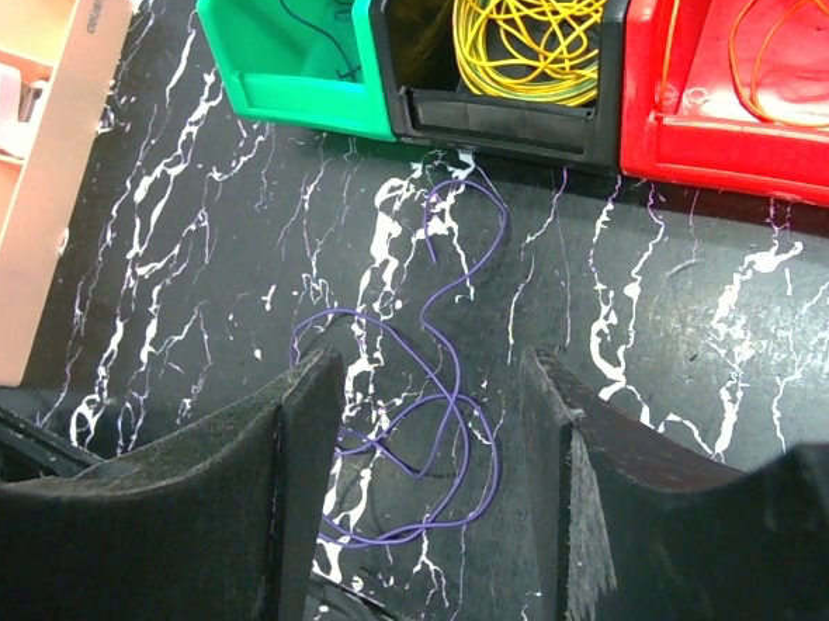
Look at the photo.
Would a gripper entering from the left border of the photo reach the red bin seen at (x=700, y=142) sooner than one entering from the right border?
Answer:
No.
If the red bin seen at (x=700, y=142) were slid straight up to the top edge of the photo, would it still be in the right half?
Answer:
Yes.
